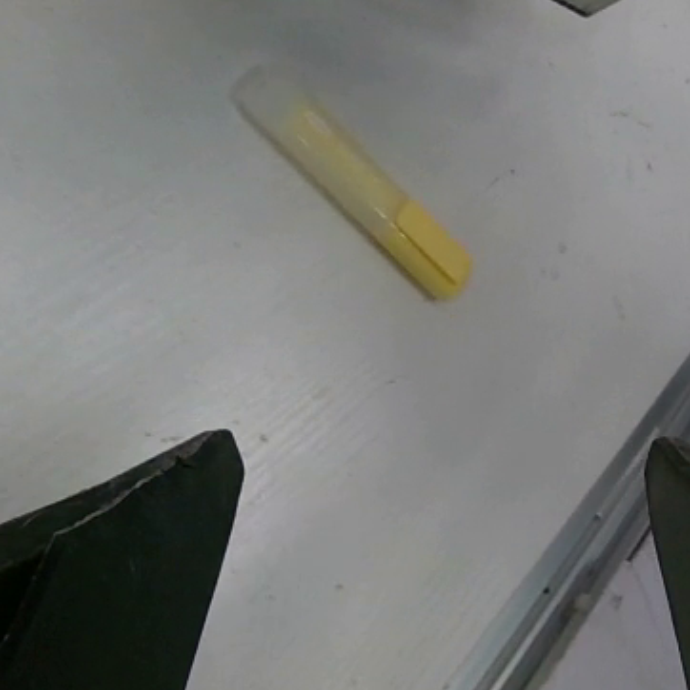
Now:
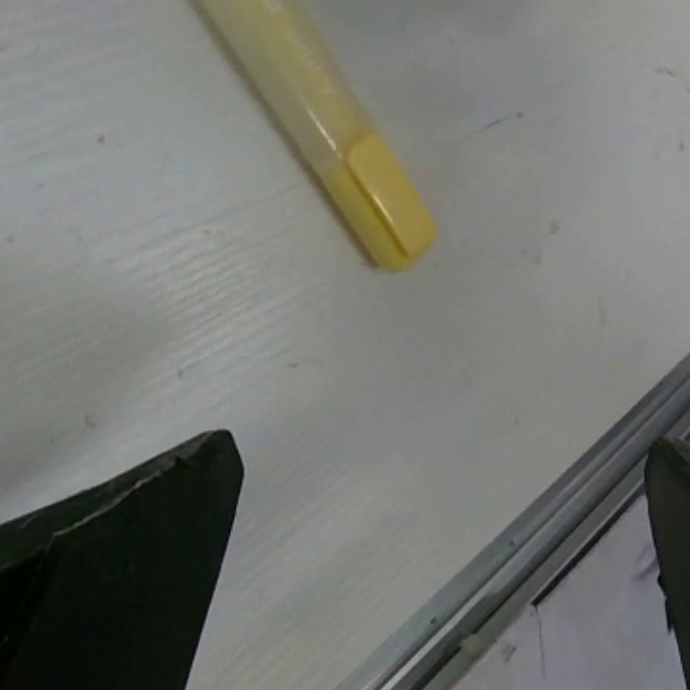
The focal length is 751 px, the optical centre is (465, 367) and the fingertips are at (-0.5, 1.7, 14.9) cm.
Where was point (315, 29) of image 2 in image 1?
[355, 141]
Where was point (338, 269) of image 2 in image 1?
[405, 306]
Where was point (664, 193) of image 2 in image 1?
[645, 206]
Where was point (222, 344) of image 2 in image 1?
[337, 373]
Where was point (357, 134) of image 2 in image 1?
[399, 205]
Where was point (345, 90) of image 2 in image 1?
[384, 177]
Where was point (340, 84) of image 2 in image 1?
[380, 174]
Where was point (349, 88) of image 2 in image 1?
[386, 175]
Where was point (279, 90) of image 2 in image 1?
[340, 188]
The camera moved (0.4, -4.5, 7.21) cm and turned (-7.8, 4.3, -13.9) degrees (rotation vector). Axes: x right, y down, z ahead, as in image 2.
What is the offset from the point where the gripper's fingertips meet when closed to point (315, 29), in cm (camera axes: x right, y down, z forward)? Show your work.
In image 1: (355, 141)
Lens distortion: small
Without the rotation = (355, 141) rotated by (7.8, -4.3, 13.9) degrees = (364, -7)
Disparity in x = 364 - 315 = 49 px
Pixels from centre = 364 - 465 = -101 px
Depth = (focal length × move right - pixels from centre × move ahead) / disparity = (751 × 0.4 - (-101) × 7.21) / 49 = (300.4 - (-728.21)) / 49 = 1028.61 / 49 = 21.0 cm
Right of the camera = (x - centre x) × depth / focal length = (315 - 465) × 21.0 / 751 = -4.2 cm
Down from the camera = (y - centre y) × depth / focal length = (29 - 367) × 21.0 / 751 = -9.5 cm
From the fingertips = (right, down, depth) - fingertips = (-4.2, -9.5, 21.0) - (-0.5, 1.7, 14.9) = (-3.7, -11.2, 6.1) cm
Would closing now pinch that exact spot? no
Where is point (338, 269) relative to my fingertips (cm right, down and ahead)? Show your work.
In image 1: (405, 306)
Lens distortion: small
Without the rotation = (405, 306) rotated by (7.8, -4.3, 13.9) degrees = (376, 181)
Disparity in y = 181 - 269 = -88 px
Pixels from centre = 181 - 367 = -186 px
Depth = (focal length × move down - pixels from centre × move ahead) / disparity = (751 × (-4.5) - (-186) × 7.21) / (-88) = (-3379.5 - (-1341.06)) / (-88) = -2038.44 / (-88) = 23.2 cm
Right of the camera = (x - centre x) × depth / focal length = (338 - 465) × 23.2 / 751 = -3.9 cm
Down from the camera = (y - centre y) × depth / focal length = (269 - 367) × 23.2 / 751 = -3.0 cm
From the fingertips = (right, down, depth) - fingertips = (-3.9, -3.0, 23.2) - (-0.5, 1.7, 14.9) = (-3.4, -4.7, 8.3) cm
Would closing now pinch that exact spot? no
